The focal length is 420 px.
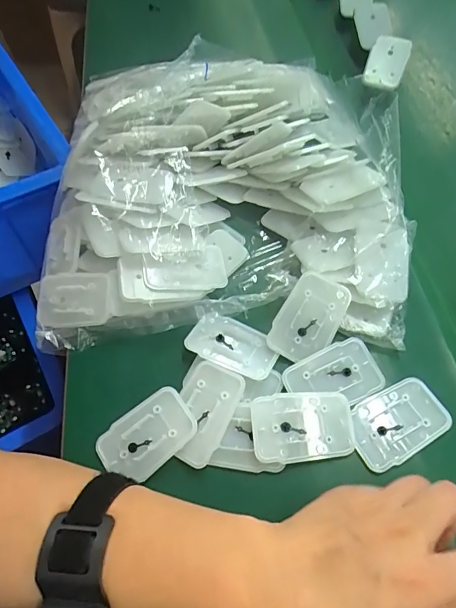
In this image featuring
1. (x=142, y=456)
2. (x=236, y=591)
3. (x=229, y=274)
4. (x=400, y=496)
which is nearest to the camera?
(x=236, y=591)

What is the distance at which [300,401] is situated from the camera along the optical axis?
297 millimetres

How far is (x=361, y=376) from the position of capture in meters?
0.31

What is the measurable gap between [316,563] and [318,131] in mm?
395

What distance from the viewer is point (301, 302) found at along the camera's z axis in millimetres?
321

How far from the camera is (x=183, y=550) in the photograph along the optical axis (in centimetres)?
21.2

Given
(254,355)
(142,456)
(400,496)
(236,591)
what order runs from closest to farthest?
1. (236,591)
2. (400,496)
3. (142,456)
4. (254,355)

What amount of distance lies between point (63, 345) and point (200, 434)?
0.14m

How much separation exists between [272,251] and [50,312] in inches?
7.57

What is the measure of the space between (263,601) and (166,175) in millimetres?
302

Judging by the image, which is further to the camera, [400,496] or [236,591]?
[400,496]

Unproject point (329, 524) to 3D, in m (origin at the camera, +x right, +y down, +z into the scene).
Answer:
(0.054, 0.118, 0.226)

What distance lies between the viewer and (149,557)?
20.9 cm

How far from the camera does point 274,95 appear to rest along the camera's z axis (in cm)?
38.2

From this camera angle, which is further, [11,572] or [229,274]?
[229,274]

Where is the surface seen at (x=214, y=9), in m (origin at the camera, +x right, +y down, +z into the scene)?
(-0.017, -0.365, 0.525)

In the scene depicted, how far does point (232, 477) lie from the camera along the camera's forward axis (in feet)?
0.94

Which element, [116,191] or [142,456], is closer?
[142,456]

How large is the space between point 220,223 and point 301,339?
0.13 meters

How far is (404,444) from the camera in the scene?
288 millimetres

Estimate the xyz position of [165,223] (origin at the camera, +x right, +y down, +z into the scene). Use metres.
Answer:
(-0.051, -0.066, 0.346)

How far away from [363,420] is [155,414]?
14.6 cm

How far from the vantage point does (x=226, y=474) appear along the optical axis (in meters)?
0.29
